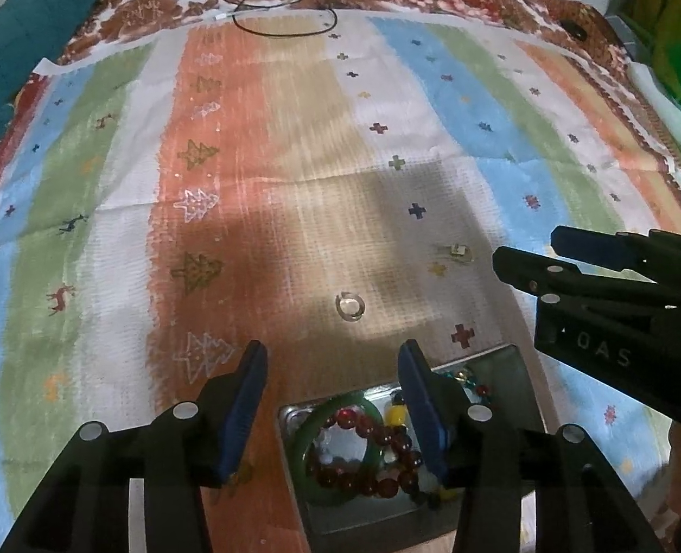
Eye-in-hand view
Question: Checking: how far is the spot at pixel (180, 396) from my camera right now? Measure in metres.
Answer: about 0.194 metres

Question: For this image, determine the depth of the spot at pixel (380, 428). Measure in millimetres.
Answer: about 200 millimetres

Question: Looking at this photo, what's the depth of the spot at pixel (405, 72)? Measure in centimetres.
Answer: about 39.0 centimetres

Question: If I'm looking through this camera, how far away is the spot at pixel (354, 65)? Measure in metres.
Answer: about 0.386 metres

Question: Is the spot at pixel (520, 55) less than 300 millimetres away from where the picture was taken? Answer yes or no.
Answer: no

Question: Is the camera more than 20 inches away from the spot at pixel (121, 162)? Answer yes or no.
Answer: no

